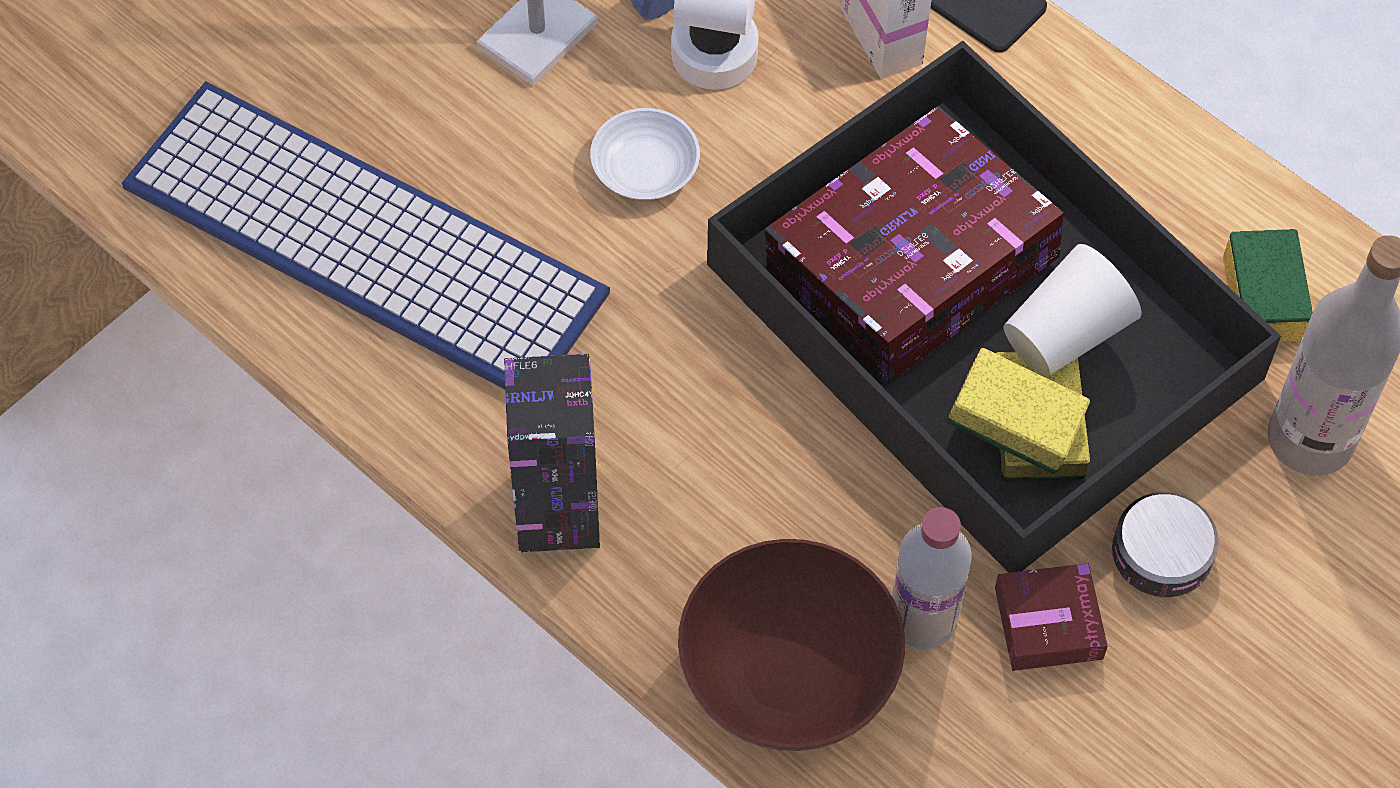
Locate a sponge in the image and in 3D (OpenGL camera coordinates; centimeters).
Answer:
[1018,411], at (26.6, -1.5, -233.2)

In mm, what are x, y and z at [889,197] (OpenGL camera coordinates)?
(166, 172, -2441)

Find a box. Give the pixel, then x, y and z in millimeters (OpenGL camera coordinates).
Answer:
(552,452), at (-116, -46, -2197)

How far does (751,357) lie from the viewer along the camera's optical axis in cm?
244.4

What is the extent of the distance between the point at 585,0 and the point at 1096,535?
712 millimetres

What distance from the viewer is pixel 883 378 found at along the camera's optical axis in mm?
2411

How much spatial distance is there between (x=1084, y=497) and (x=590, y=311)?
18.25 inches

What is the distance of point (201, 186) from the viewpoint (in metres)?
2.508

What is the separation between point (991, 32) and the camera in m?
2.607

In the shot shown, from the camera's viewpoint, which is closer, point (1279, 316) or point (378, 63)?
point (1279, 316)

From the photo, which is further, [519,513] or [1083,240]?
[1083,240]

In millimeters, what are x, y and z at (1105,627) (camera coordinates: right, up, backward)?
(337, -194, -2322)

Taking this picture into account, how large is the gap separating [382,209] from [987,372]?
1.852 ft

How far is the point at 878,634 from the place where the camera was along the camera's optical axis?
2.284m

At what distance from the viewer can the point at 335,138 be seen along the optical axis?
8.370 feet

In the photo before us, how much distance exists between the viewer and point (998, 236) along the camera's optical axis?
2412 mm

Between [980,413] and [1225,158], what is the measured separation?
0.407m

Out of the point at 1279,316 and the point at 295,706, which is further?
the point at 295,706

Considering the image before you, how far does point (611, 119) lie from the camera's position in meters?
2.537
